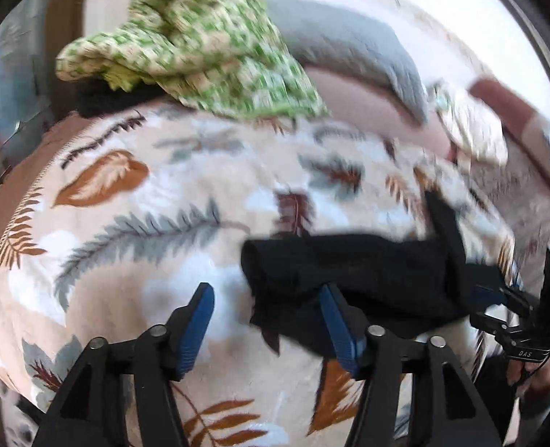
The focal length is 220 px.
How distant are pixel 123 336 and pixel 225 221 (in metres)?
0.155

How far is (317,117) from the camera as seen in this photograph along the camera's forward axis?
54.4 cm

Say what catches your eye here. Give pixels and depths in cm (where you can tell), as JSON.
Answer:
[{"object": "black pants", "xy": [370, 274]}, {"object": "grey pillow", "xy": [351, 52], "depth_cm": 44.2}, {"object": "leaf-patterned blanket", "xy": [140, 244], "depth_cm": 19.8}, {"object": "crumpled green-and-white cloth", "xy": [190, 52], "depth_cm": 29.1}]

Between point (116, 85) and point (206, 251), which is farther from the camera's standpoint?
point (116, 85)

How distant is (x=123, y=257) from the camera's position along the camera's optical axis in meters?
0.182

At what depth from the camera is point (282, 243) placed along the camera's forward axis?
211 millimetres

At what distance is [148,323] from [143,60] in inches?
17.23

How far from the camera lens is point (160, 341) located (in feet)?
0.211

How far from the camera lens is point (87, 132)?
307 mm

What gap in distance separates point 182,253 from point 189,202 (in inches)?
2.64

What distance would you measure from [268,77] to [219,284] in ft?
1.398

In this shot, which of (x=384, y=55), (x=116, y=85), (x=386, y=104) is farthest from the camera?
(x=386, y=104)

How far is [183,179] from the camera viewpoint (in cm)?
26.8

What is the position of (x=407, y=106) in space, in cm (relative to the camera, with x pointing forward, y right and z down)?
(54.9, 42.4, -37.4)

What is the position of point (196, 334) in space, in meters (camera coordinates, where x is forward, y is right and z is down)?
(0.081, -0.033, 0.047)

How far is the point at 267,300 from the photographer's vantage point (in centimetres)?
19.0

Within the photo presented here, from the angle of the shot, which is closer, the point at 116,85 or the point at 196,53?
the point at 196,53

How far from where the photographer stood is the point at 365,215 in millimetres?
326
